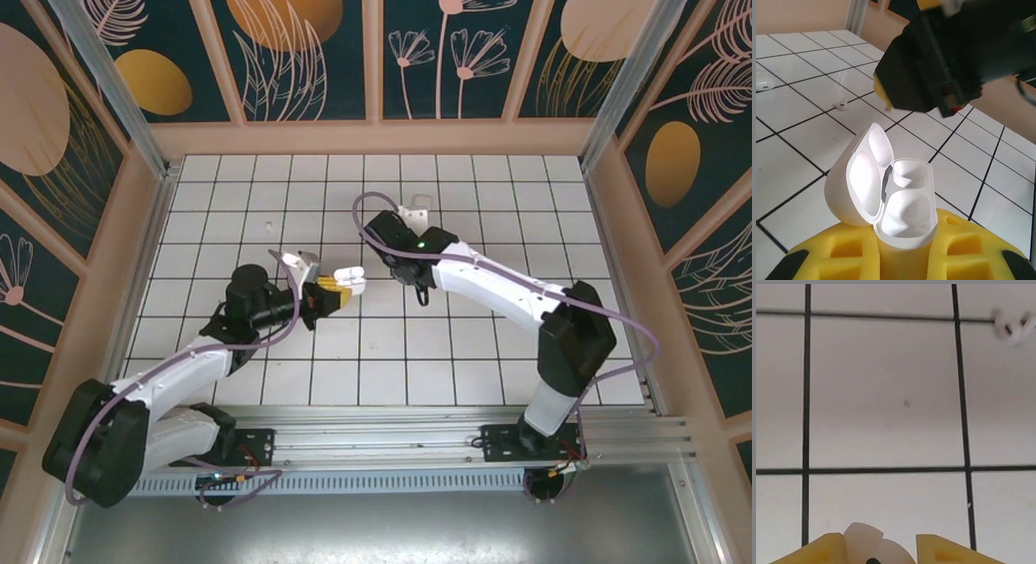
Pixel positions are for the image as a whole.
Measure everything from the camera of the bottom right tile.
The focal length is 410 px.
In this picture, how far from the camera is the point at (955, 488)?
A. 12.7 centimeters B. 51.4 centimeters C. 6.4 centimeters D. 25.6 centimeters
D
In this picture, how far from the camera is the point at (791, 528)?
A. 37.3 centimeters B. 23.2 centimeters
B
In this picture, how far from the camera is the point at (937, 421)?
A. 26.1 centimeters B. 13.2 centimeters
A
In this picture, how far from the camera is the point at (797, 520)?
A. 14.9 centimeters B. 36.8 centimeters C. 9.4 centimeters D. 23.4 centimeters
D
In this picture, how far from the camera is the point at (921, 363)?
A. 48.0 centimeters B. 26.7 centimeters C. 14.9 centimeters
B
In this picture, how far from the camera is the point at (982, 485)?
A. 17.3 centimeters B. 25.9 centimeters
B
